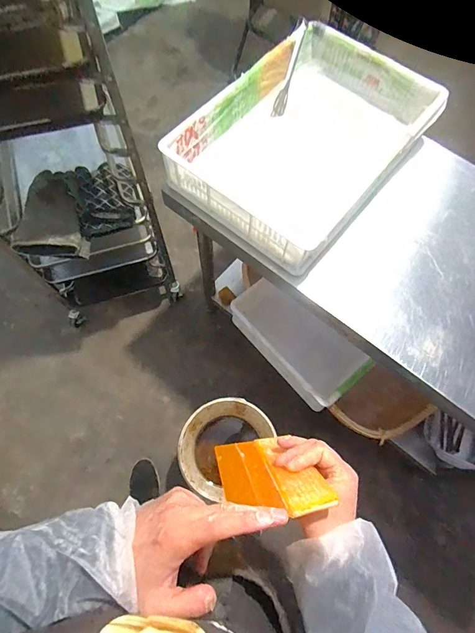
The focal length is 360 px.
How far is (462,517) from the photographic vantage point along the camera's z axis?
4.396 feet

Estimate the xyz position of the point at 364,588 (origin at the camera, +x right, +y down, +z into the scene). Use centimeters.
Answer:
(12.3, 26.4, 35.1)

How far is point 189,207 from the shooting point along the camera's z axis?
0.87 m

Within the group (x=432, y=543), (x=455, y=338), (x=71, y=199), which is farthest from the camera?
(x=432, y=543)

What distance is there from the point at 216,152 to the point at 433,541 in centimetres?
155.2

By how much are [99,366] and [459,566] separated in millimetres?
1581

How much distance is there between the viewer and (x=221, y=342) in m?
1.54

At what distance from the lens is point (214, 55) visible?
2262 millimetres

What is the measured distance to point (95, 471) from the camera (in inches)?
54.60

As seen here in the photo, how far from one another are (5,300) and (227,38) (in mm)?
1971

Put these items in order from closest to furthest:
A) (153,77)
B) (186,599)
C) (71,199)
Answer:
(186,599), (71,199), (153,77)

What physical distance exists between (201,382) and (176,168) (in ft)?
3.07

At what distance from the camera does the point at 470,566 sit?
1321 millimetres

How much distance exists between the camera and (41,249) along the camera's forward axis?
40.60 inches

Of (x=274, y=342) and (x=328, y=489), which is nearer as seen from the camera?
(x=328, y=489)

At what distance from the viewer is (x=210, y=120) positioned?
0.85 m

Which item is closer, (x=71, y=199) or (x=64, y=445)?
(x=71, y=199)

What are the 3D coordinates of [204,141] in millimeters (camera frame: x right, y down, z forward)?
(-80, -426, 881)

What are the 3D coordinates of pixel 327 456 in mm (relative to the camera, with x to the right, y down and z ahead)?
(106, 165, 428)

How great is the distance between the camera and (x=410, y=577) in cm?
137.0

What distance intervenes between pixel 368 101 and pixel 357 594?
1.10 metres

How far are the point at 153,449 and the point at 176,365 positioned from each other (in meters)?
0.35

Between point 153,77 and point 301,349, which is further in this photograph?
point 153,77
